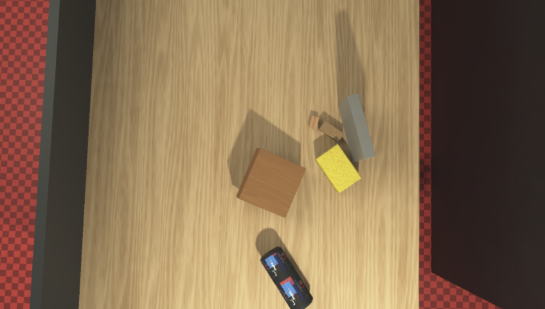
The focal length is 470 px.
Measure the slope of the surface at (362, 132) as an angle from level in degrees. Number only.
0
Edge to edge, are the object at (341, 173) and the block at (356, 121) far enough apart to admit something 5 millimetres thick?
Yes
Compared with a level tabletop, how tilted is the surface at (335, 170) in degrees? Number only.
0
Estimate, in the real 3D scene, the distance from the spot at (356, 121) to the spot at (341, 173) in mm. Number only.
136
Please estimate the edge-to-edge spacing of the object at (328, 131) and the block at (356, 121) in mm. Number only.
5
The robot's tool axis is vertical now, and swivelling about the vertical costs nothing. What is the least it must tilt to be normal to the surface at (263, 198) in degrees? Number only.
12
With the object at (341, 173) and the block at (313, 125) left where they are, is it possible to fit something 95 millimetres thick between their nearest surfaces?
No
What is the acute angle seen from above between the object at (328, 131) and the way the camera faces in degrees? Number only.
56
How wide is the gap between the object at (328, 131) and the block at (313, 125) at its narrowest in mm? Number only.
6
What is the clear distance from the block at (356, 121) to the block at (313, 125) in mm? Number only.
48
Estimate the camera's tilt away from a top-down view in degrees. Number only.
4
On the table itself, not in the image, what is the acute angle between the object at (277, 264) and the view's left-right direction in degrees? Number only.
57
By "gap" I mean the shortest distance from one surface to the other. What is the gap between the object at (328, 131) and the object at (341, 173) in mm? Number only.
7
